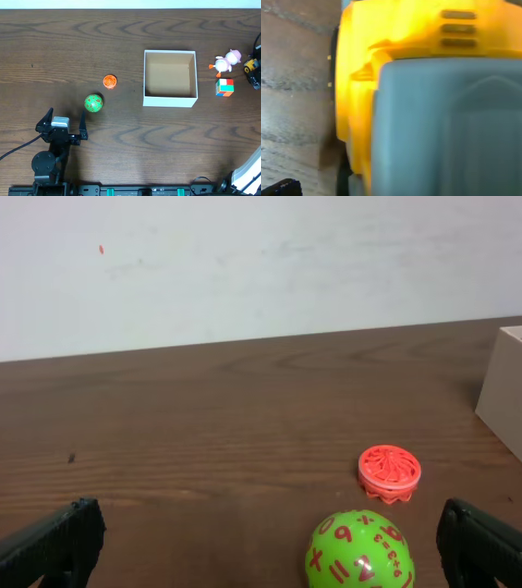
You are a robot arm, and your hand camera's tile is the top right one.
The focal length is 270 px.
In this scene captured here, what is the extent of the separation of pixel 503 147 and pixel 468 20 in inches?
1.26

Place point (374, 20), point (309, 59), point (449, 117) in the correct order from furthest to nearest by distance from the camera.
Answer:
point (309, 59) → point (374, 20) → point (449, 117)

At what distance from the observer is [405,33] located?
0.061 m

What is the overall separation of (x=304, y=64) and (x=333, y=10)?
0.074 ft

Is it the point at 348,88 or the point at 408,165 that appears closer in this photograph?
the point at 408,165

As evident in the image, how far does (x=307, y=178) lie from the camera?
11.4 centimetres

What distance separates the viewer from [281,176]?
11.3 centimetres

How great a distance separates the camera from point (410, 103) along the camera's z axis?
44 mm

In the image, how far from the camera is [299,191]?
102 mm

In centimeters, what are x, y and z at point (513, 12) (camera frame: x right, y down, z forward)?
(3.1, -2.2, 6.7)

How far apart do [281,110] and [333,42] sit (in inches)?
1.30

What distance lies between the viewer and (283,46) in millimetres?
103

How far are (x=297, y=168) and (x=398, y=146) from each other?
81mm

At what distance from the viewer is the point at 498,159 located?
0.142 feet

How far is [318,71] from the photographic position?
0.105m

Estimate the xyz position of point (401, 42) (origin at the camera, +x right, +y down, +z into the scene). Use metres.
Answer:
(0.002, -0.012, 0.061)

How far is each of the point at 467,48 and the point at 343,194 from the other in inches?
3.27

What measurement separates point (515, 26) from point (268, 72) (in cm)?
8.5

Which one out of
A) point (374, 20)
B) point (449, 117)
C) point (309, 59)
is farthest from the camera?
point (309, 59)

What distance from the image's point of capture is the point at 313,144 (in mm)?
111

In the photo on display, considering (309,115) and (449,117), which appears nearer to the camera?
(449,117)

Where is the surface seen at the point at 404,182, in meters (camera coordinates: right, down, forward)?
(0.002, 0.014, 0.045)

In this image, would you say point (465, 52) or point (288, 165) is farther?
point (288, 165)
